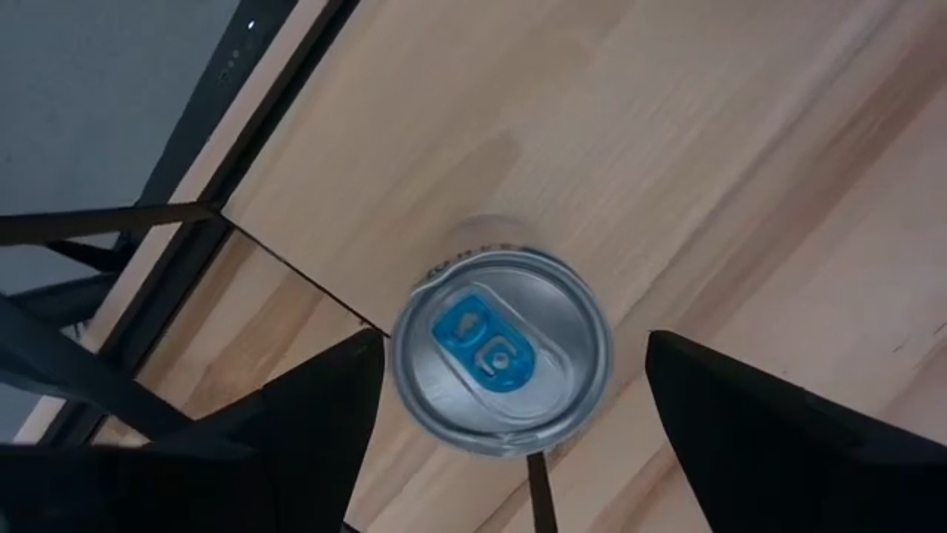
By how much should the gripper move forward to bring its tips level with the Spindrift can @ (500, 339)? Around 0.3 inches to go.
